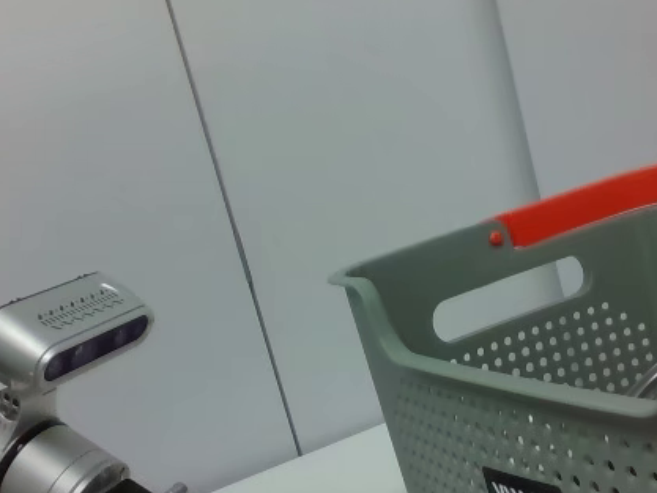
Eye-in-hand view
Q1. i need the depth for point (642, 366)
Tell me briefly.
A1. The depth at point (642, 366) is 0.615m.

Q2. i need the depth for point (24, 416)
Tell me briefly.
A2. The depth at point (24, 416) is 0.514m.

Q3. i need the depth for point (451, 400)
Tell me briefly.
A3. The depth at point (451, 400) is 0.425m.

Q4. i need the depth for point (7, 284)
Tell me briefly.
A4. The depth at point (7, 284) is 0.806m.

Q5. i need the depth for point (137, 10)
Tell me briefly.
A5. The depth at point (137, 10) is 0.825m.

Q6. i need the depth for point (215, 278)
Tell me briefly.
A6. The depth at point (215, 278) is 0.858m.

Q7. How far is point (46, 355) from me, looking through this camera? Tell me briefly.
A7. The range from the camera to point (46, 355) is 0.487m.

